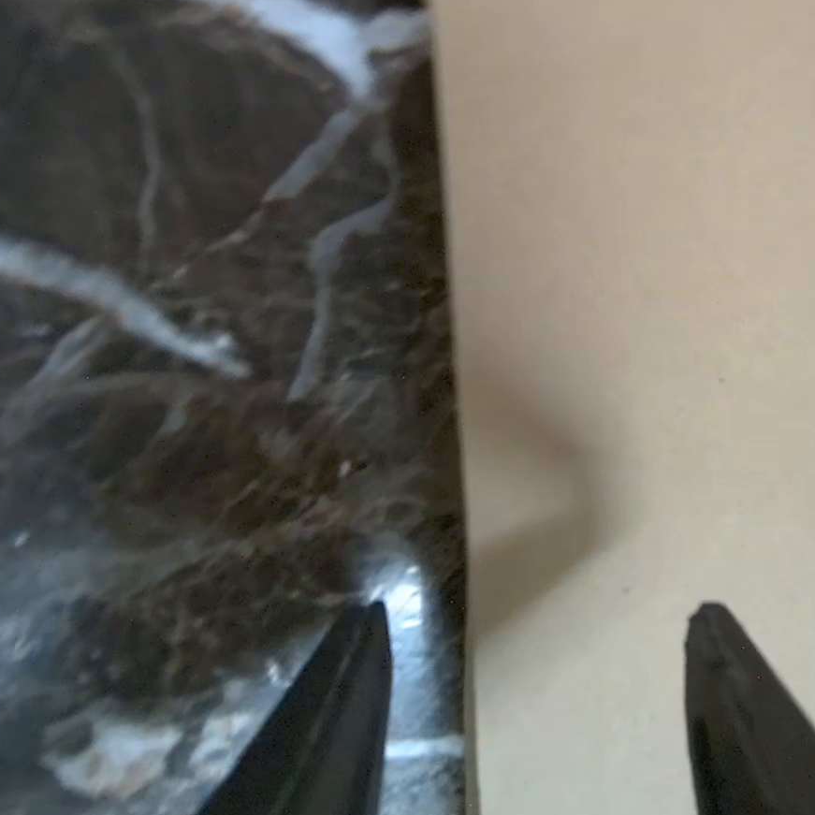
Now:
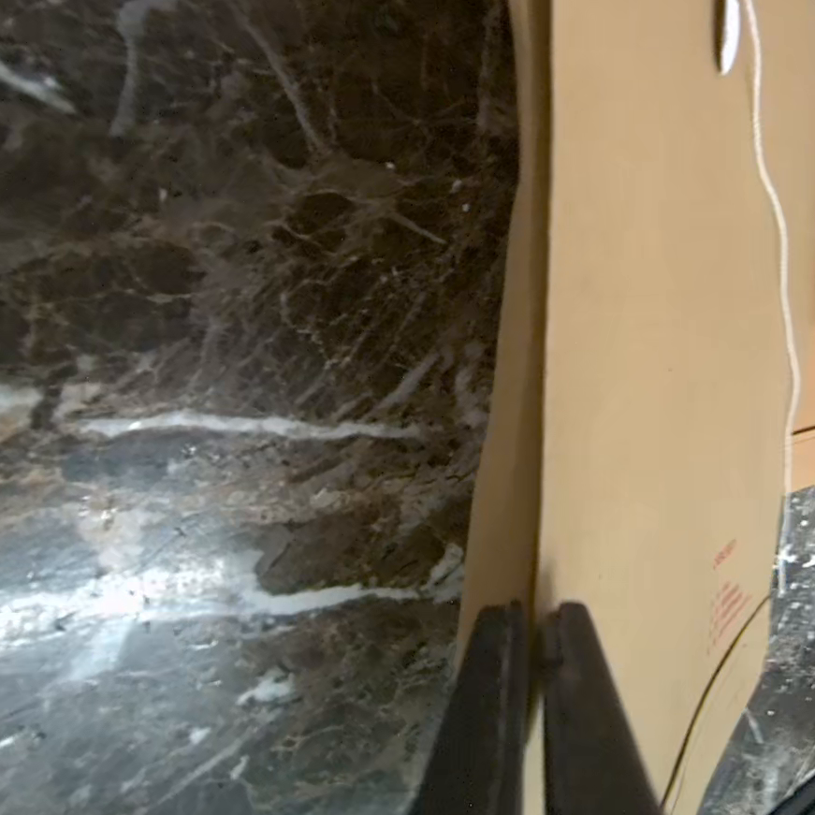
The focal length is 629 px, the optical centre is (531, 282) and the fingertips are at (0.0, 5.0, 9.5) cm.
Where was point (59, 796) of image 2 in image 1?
out of view
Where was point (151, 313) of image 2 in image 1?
[316, 620]
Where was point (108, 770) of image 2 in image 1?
out of view
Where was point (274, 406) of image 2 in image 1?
[452, 721]
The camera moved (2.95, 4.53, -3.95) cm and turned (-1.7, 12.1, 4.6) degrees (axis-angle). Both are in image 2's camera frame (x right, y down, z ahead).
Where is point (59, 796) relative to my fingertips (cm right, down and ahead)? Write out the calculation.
Same point in image 1: out of view, so can't triangulate
Depth: about 13.2 cm
Right of the camera: about -10.0 cm
Down from the camera: about 10.1 cm
From the fingertips = (right, down, depth) - fingertips = (-10.0, 10.1, 13.2) - (0.0, 5.0, 9.5) = (-10.0, 5.1, 3.7) cm
Between the fingers? no
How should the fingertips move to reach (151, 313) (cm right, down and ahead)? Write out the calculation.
Same point in image 1: (316, 620)
Lens distortion: small
With the camera's turn undone = (316, 620) rotated by (1.7, -12.1, -4.6) degrees = (190, 650)
Shift in y = 650 - 313 = 337 px
Pixels from centre = 650 - 282 = 368 px
Depth = (focal length * move down - pixels from centre * move ahead) / shift = (629 * 4.53 - 368 * (-3.95)) / 337 = (2849.37 - (-1453.6)) / 337 = 4302.97 / 337 = 12.8 cm
Right of the camera = (x - centre x) * depth / focal length = (151 - 531) * 12.8 / 629 = -7.7 cm
Down from the camera = (y - centre y) * depth / focal length = (313 - 282) * 12.8 / 629 = 0.6 cm
From the fingertips = (right, down, depth) - fingertips = (-7.7, 0.6, 12.8) - (0.0, 5.0, 9.5) = (-7.7, -4.4, 3.3) cm
Between the fingers? no
